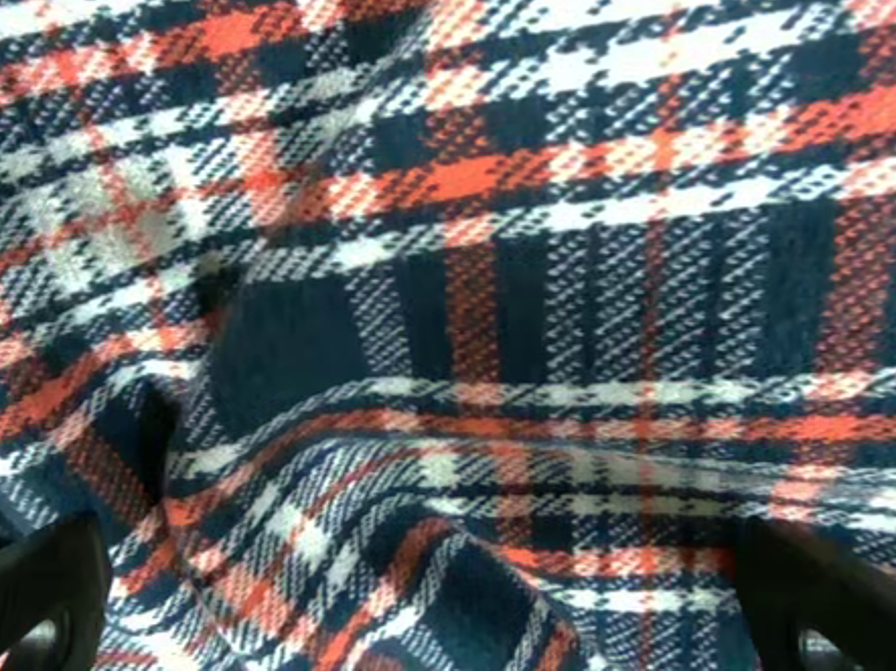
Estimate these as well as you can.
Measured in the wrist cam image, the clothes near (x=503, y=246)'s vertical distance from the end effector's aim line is 4.6 cm up.
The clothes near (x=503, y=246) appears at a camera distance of 7.6 cm.
